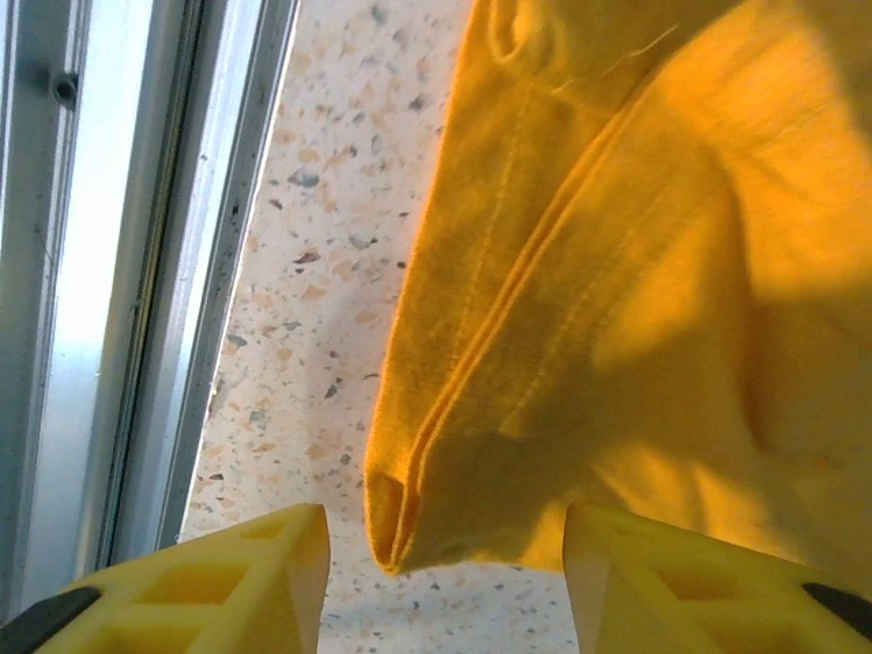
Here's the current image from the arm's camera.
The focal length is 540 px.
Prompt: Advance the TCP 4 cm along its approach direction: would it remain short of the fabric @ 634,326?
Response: No.

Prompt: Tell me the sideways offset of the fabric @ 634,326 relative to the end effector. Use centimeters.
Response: Right 3.7 cm.

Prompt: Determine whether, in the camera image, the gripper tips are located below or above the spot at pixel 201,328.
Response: Below.

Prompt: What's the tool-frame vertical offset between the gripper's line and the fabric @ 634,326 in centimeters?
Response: Up 2.7 cm.

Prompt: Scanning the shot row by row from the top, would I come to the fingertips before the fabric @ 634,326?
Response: No.

